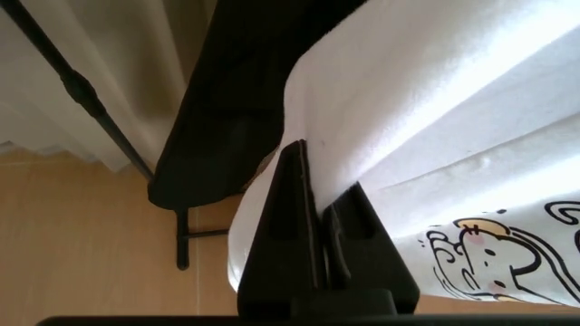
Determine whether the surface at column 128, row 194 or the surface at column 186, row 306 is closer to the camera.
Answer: the surface at column 186, row 306
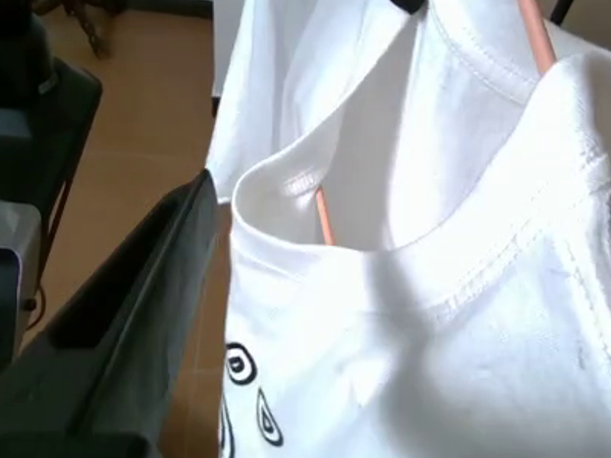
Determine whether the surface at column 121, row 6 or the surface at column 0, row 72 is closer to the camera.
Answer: the surface at column 0, row 72
